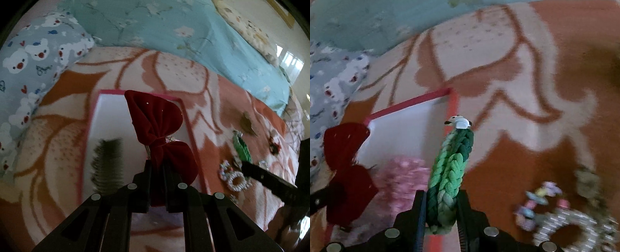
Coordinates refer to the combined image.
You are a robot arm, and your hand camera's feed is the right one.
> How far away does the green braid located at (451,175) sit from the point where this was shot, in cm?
about 10.5 centimetres
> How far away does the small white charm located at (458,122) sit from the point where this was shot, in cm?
about 14.1 centimetres
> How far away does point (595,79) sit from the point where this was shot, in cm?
about 23.7 centimetres
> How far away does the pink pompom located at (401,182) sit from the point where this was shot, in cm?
about 22.2 centimetres
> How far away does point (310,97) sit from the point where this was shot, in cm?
about 38.4 centimetres
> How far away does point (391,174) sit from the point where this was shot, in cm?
about 23.9 centimetres
